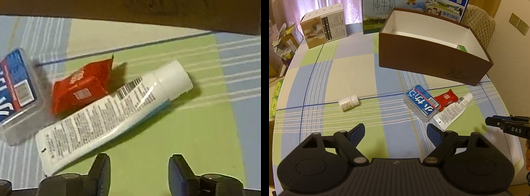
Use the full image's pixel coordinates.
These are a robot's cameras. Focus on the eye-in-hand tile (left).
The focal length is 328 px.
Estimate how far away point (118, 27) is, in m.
0.332
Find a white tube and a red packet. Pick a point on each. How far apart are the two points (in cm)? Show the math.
White tube: at (112, 115), depth ≈ 25.9 cm
Red packet: at (82, 87), depth ≈ 26.7 cm
Offset in the image plane ≈ 3.4 cm
Depth offset = 26.7 - 25.9 = 0.8 cm
Straight-line distance = √(offset in the image plane² + depth offset²) = √(3.4² + 0.8²) = 3.5 cm
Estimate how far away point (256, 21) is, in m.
0.271
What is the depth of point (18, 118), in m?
0.264
